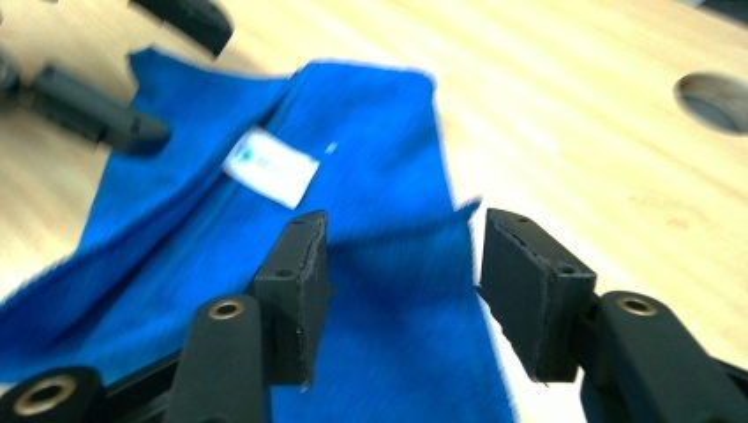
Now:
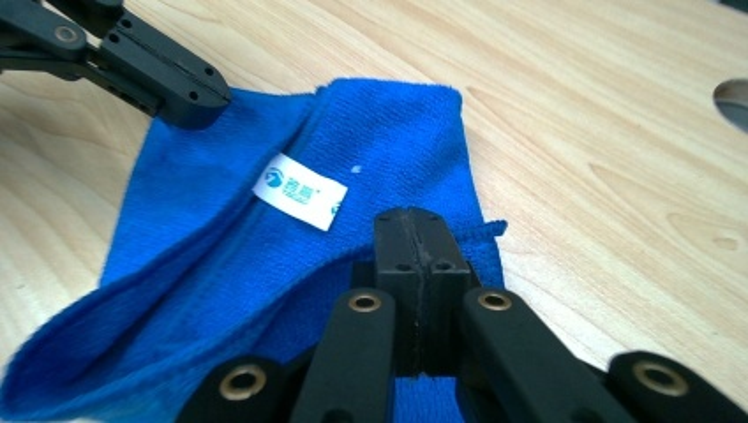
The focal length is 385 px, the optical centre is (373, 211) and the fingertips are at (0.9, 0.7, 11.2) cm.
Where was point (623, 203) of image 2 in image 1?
[587, 186]
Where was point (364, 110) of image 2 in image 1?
[337, 93]
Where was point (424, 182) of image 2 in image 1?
[396, 162]
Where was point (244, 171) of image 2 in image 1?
[211, 149]
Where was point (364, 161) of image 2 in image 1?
[338, 140]
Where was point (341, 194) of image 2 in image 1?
[312, 171]
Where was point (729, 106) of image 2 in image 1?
[689, 100]
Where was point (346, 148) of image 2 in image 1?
[321, 128]
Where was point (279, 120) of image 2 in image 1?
[256, 102]
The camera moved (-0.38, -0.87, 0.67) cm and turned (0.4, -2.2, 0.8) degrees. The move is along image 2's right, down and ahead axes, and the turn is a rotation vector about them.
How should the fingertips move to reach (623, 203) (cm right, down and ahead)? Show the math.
In image 1: (587, 186)
Lens distortion: small
Without the rotation = (587, 186) rotated by (-0.4, 2.2, -0.8) degrees = (606, 185)
Disparity in y = 185 − 203 = -18 px
Pixels from centre = 185 − 211 = -26 px
Depth = (focal length × move down − pixels from centre × move ahead) ÷ disparity = (385 × (-0.87) − (-26) × 0.67) ÷ (-18) = (-334.95 − (-17.42)) ÷ (-18) = -317.53 ÷ (-18) = 17.6 cm
Right of the camera = (x − centre x) × depth ÷ focal length = (623 − 373) × 17.6 ÷ 385 = 11.4 cm
Down from the camera = (y − centre y) × depth ÷ focal length = (203 − 211) × 17.6 ÷ 385 = -0.4 cm
From the fingertips = (right, down, depth) − fingertips = (11.4, -0.4, 17.6) − (0.9, 0.7, 11.2) = (10.5, -1.1, 6.4) cm
Is that point where the fingertips would close? no
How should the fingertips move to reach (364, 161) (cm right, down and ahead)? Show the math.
In image 1: (338, 140)
Lens distortion: small
Without the rotation = (338, 140) rotated by (-0.4, 2.2, -0.8) degrees = (352, 143)
Disparity in y = 143 − 161 = -18 px
Pixels from centre = 143 − 211 = -68 px
Depth = (focal length × move down − pixels from centre × move ahead) ÷ disparity = (385 × (-0.87) − (-68) × 0.67) ÷ (-18) = (-334.95 − (-45.56)) ÷ (-18) = -289.39 ÷ (-18) = 16.1 cm
Right of the camera = (x − centre x) × depth ÷ focal length = (364 − 373) × 16.1 ÷ 385 = -0.4 cm
Down from the camera = (y − centre y) × depth ÷ focal length = (161 − 211) × 16.1 ÷ 385 = -2.1 cm
From the fingertips = (right, down, depth) − fingertips = (-0.4, -2.1, 16.1) − (0.9, 0.7, 11.2) = (-1.3, -2.8, 4.9) cm
Is that point where the fingertips would close? no
